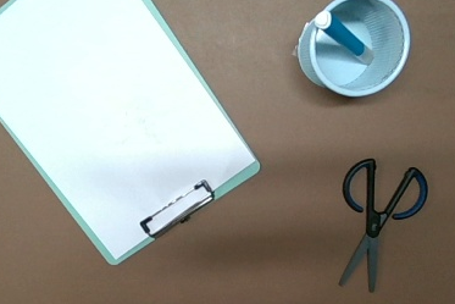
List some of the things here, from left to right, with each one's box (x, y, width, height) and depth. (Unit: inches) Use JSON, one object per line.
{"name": "blue marker", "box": [313, 11, 61, 54], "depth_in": 17.4}
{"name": "black scissors", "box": [339, 159, 89, 133], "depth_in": 21.9}

